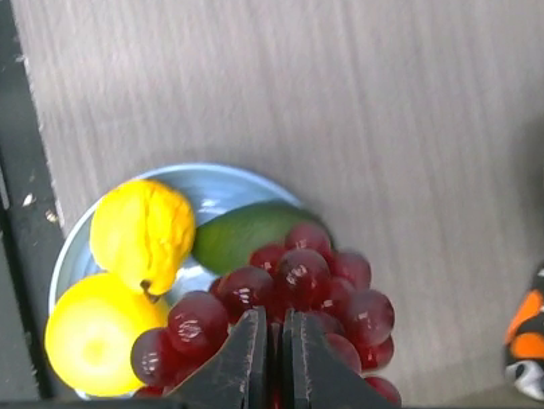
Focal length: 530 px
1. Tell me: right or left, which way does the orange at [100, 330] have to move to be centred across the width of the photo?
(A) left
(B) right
(B)
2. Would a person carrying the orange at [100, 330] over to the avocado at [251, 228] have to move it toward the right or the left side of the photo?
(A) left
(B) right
(B)
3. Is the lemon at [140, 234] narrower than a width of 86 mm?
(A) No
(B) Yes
(B)
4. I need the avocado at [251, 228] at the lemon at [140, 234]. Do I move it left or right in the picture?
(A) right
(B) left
(B)
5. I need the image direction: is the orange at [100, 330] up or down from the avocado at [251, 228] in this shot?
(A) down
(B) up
(A)
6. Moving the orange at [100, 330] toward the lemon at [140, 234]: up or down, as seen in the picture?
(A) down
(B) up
(B)
